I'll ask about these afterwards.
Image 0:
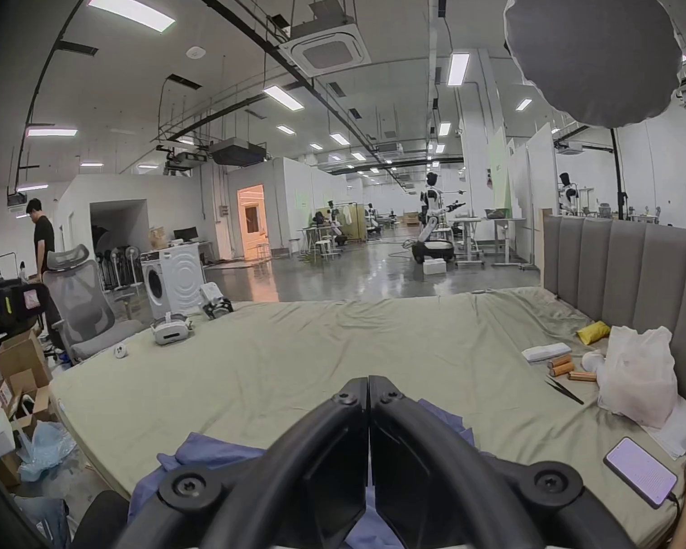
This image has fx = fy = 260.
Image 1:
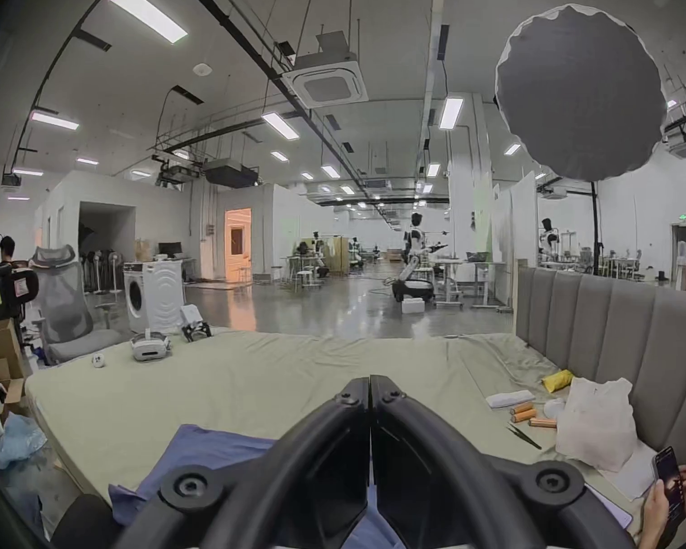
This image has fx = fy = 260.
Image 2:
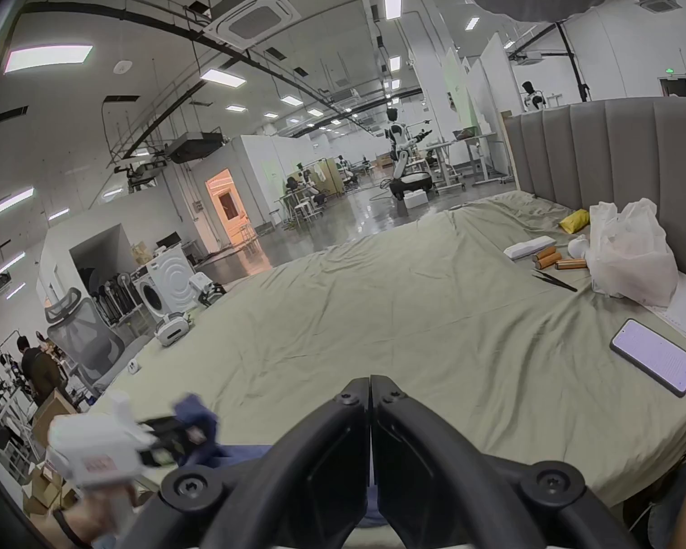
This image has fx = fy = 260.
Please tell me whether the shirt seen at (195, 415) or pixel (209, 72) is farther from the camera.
pixel (209, 72)
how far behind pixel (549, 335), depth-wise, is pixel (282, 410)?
0.1 m
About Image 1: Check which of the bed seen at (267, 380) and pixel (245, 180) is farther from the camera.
pixel (245, 180)
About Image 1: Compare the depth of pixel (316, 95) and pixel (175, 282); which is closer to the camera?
pixel (175, 282)
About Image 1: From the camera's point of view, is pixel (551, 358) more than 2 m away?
no
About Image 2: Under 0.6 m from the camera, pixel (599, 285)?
yes
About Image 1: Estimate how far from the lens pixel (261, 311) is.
4.1 m
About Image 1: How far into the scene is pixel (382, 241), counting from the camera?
7.8 m
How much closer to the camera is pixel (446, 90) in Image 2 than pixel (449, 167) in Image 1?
1.3 m
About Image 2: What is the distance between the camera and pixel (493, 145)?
3.2 m
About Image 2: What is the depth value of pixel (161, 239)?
6.5 m
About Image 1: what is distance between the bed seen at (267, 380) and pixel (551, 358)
1.0 m
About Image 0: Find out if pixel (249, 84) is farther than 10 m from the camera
no
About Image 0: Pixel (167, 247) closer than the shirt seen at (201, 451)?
no
